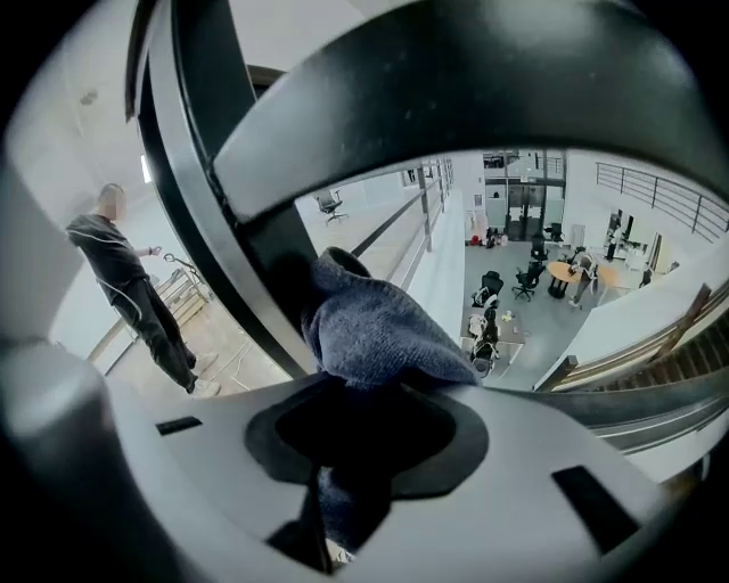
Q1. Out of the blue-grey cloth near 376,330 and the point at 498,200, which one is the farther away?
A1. The point at 498,200

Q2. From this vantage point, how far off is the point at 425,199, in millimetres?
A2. Roughly 1179 millimetres

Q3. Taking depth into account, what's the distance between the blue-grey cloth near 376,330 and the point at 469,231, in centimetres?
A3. Roughly 837.9 centimetres

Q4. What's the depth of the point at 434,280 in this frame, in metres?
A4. Roughly 1.111 metres

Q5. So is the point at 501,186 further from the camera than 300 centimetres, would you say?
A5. Yes

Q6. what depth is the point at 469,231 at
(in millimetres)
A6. Roughly 6675 millimetres

